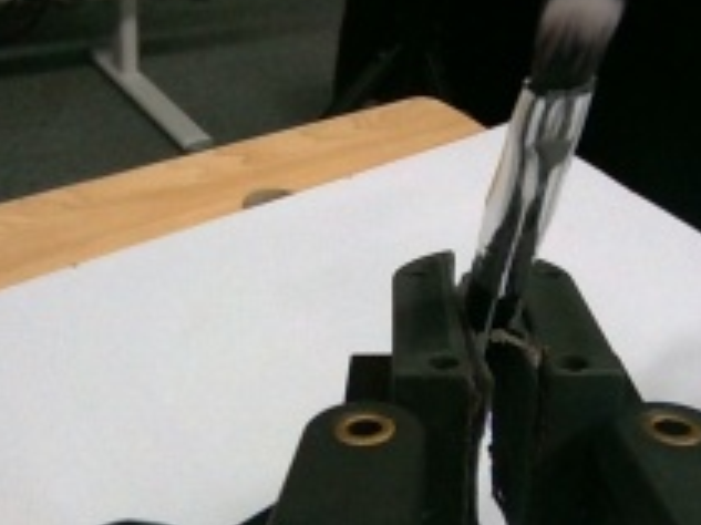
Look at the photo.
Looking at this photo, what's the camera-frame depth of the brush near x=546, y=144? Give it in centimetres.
7.5 cm from the camera.
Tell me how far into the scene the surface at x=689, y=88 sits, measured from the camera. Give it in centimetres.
About 108.6 cm from the camera.
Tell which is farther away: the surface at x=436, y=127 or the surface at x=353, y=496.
The more distant is the surface at x=436, y=127.
